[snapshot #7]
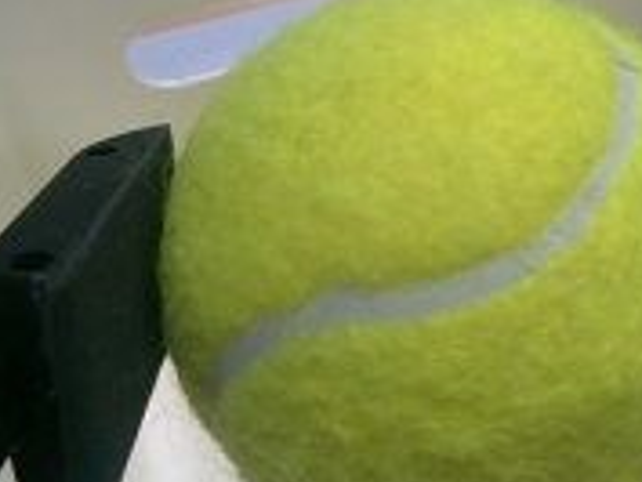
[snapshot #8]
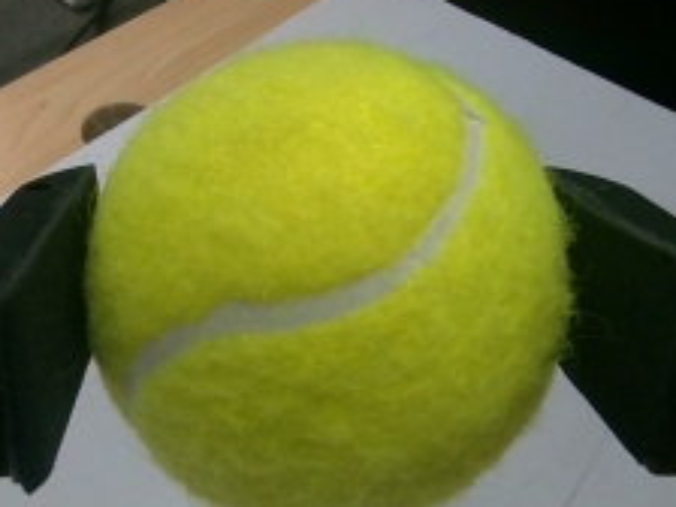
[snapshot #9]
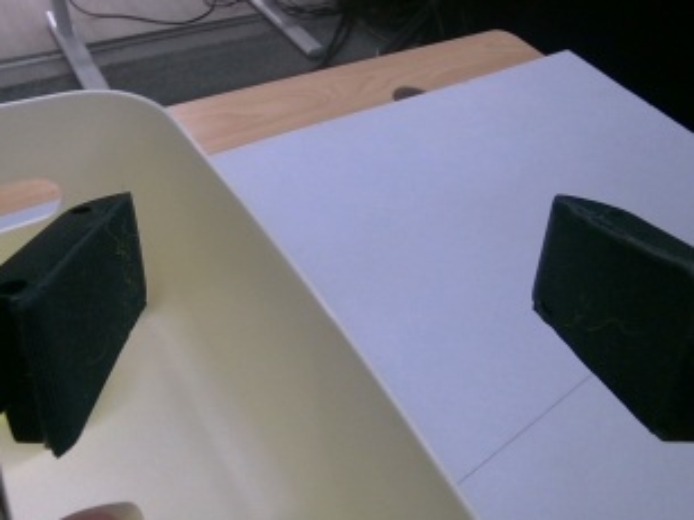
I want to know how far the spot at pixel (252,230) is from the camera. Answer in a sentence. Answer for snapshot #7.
As far as I can tell, the spot at pixel (252,230) is 8.6 cm from the camera.

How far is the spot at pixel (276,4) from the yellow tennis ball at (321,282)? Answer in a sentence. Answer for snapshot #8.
The direct distance between the spot at pixel (276,4) and the yellow tennis ball at (321,282) works out to 48.8 cm.

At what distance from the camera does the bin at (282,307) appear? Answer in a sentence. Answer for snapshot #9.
From where the picture was taken, the bin at (282,307) is about 17.5 cm away.

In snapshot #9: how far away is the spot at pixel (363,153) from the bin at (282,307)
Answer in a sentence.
The estimated distance from the spot at pixel (363,153) to the bin at (282,307) is 28.7 cm.

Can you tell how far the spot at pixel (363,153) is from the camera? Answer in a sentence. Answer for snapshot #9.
As far as I can tell, the spot at pixel (363,153) is 43.7 cm from the camera.

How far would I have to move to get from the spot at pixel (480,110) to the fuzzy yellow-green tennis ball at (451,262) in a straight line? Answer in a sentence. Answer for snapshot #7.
A straight line from the spot at pixel (480,110) to the fuzzy yellow-green tennis ball at (451,262) would be 1.6 cm long.

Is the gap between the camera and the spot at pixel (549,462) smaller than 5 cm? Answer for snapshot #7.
No.

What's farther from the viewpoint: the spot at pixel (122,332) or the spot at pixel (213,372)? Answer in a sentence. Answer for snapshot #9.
Comparing the spot at pixel (122,332) with the spot at pixel (213,372), the object at greater depth is the spot at pixel (213,372).

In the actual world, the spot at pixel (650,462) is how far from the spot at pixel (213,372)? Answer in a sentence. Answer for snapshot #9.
Measured point to point, the spot at pixel (650,462) and the spot at pixel (213,372) are 26.9 cm apart.

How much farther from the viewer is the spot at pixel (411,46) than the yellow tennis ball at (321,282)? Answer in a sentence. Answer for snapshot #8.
Depth-wise, the spot at pixel (411,46) exceeds the yellow tennis ball at (321,282) by 39.4 cm.

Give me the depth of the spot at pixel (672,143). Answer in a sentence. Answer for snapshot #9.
The spot at pixel (672,143) appears at a camera distance of 56.6 cm.

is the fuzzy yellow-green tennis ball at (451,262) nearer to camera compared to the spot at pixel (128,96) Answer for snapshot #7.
Yes.

